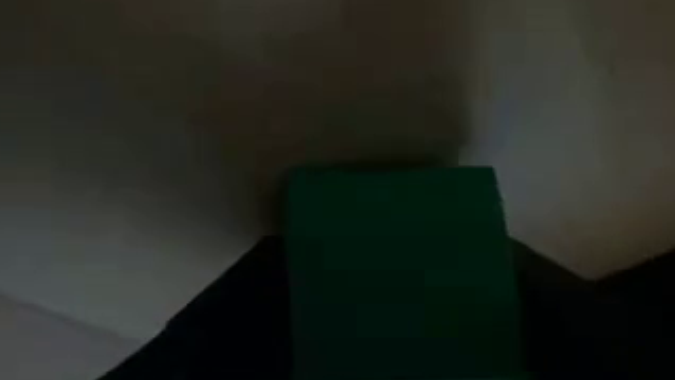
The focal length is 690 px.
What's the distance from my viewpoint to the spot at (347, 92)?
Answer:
3.1 inches
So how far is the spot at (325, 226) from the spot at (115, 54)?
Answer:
1.4 inches
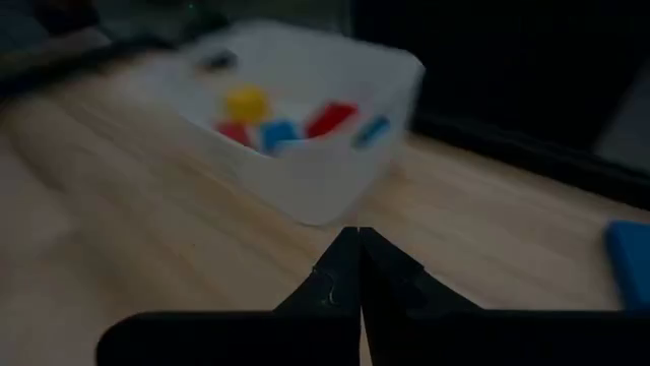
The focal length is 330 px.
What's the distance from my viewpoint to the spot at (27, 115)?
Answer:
16.5 inches
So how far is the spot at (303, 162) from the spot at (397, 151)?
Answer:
4.6 inches
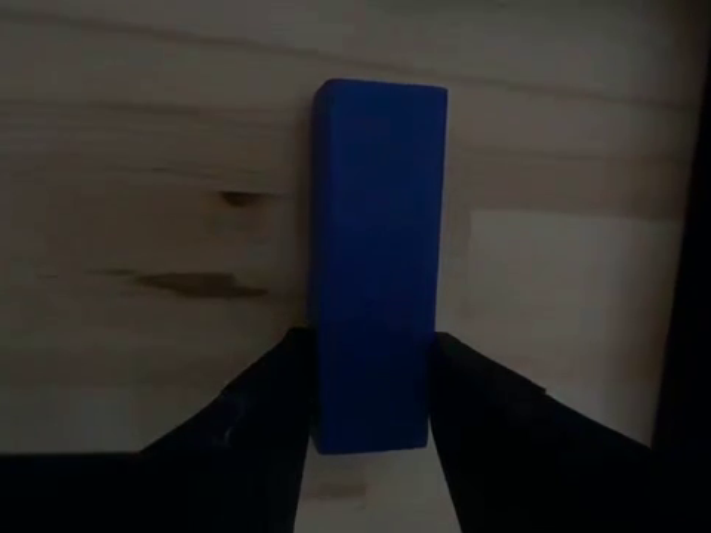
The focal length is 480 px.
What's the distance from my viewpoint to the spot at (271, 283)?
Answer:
3.7 inches
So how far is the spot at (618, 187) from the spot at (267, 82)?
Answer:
3.3 inches
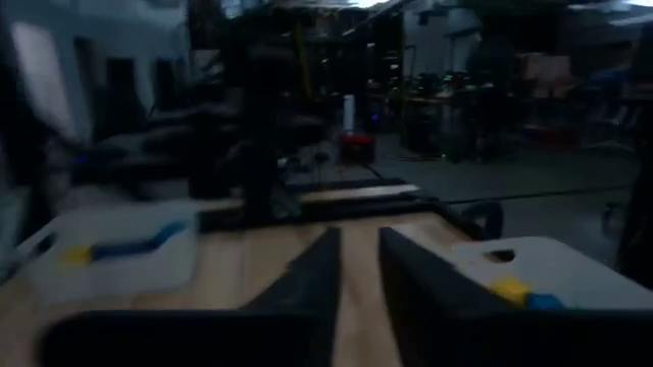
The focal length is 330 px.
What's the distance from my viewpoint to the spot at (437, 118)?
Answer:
184.7 inches
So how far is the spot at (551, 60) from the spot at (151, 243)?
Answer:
208.6 inches
